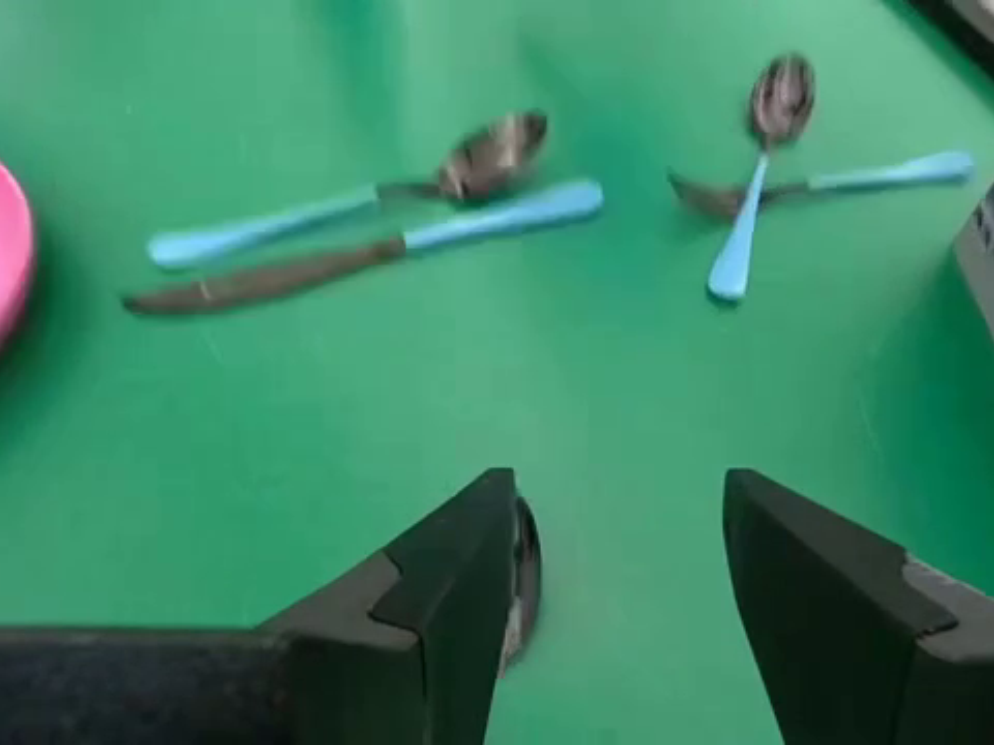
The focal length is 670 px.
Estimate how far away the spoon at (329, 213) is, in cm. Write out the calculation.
Real span: about 18.8 cm
Edges: (169, 268), (542, 141)
Span in the image = sqrt((542 - 169)^2 + (268 - 141)^2) = 394 px
Depth = focal length * real span / span in the image = 670 * 18.8 / 394 = 32.0 cm
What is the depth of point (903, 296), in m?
0.312
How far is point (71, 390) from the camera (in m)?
0.280
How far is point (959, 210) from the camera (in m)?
0.342
